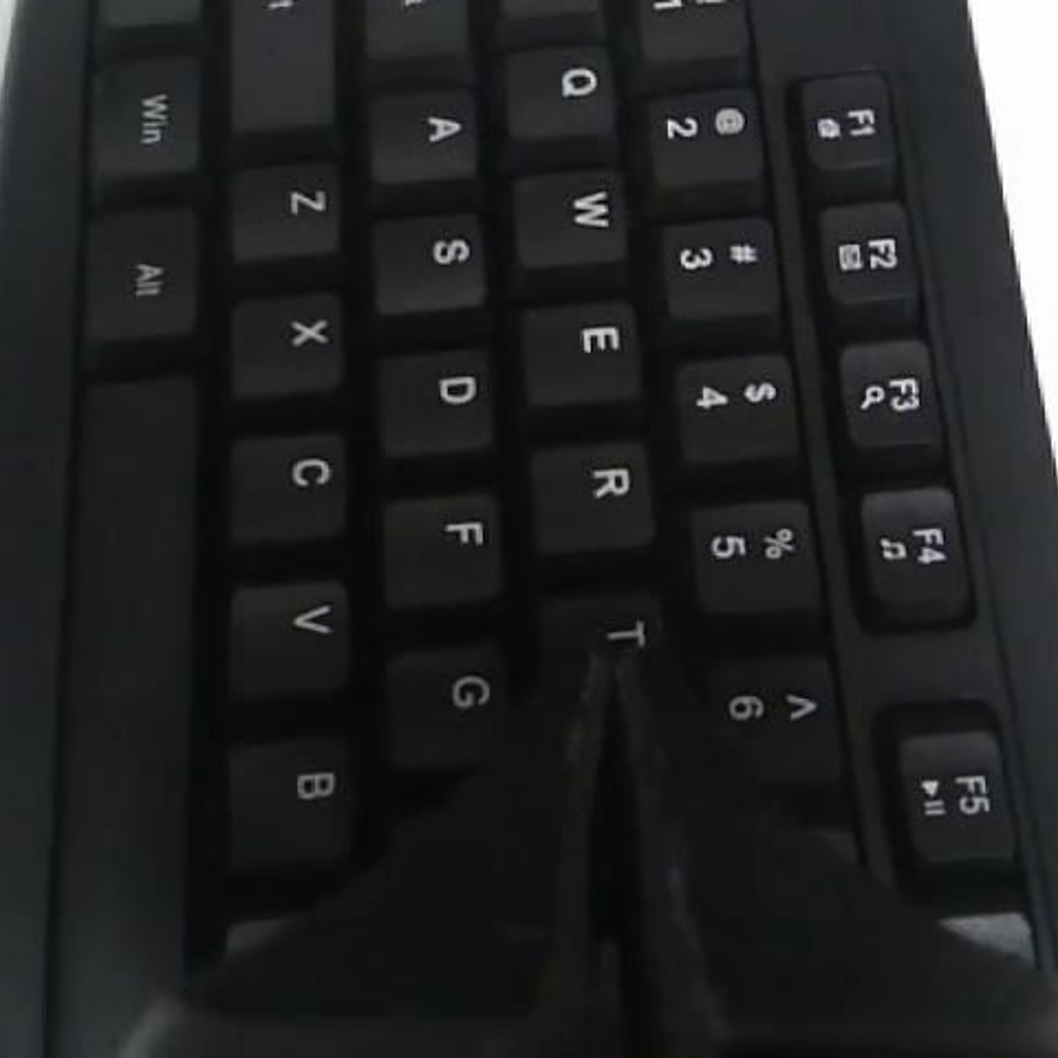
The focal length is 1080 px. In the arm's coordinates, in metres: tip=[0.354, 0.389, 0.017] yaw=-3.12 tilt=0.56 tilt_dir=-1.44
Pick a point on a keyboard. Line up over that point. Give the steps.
Keyboard: at (446, 397)
Spot straight below the gripper: (611, 786)
Gap right in the picture ≈ -0.022 m
Gap up in the picture ≈ 0.047 m
Picture right, in the arm's axes = (cos(yaw), sin(yaw)) = (cos(-3.12), sin(-3.12)) = (-1.000, -0.022)
Picture up, in the arm's axes = (-sin(yaw), cos(yaw)) = (0.022, -1.000)
Move = gap right · picture right + gap up · picture up = -0.022 · (-1.000, -0.022) + 0.047 · (0.022, -1.000) = (0.023, -0.047) m
Goal = tip + move = (0.354, 0.389) + (0.023, -0.047) = (0.377, 0.342) m
Length of the move = √(0.023² + (-0.047)²) = 0.052 m
Lined up to begin with (within 0.02 m)? 0.052 ≥ 0.02, so no
